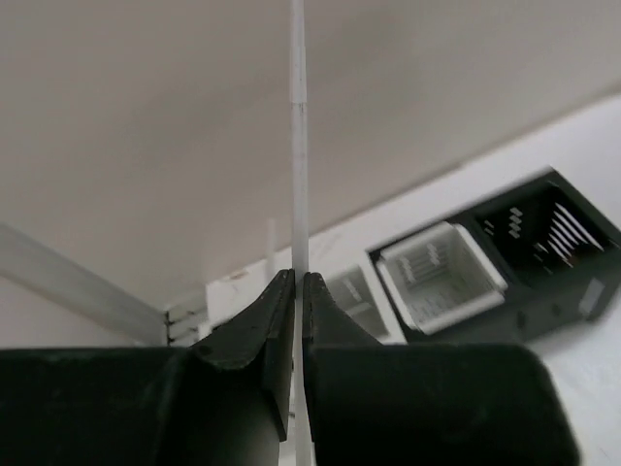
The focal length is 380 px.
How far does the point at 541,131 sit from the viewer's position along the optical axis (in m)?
0.527

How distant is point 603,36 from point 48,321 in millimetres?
785

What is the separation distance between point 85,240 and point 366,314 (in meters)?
0.349

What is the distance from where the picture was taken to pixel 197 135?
396 millimetres

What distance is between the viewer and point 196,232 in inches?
19.76

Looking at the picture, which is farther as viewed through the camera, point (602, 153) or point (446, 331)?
point (602, 153)

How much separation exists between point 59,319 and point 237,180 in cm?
32.9

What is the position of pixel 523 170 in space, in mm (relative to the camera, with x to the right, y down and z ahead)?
(280, -91, 503)

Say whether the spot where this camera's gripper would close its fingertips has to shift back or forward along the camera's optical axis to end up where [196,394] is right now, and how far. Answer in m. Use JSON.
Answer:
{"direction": "back", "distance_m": 0.110}

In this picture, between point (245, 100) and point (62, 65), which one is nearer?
point (62, 65)

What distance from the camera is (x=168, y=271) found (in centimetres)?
54.5

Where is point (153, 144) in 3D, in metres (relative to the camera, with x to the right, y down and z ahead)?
(-0.165, -0.097, 0.390)

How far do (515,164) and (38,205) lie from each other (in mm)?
585

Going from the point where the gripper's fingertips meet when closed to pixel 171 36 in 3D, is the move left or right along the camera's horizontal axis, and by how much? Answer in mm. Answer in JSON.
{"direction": "left", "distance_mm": 115}

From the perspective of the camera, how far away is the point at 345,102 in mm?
417

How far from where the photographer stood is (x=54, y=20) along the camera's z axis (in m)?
0.289

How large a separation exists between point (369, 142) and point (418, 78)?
0.091 meters

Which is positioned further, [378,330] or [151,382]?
[378,330]

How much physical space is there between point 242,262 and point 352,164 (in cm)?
22.4

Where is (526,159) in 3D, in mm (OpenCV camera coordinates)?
(289, -107, 511)

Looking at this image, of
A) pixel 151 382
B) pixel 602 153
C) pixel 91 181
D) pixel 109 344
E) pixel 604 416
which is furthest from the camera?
pixel 109 344

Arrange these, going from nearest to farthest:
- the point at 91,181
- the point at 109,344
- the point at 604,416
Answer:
1. the point at 604,416
2. the point at 91,181
3. the point at 109,344

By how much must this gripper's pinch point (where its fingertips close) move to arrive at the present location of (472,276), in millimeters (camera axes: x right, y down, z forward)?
(163, 21, 224)

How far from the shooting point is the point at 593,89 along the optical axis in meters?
0.508

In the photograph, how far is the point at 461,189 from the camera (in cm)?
52.2

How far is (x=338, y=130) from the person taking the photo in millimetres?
442

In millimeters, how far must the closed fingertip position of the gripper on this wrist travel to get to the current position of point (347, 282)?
229
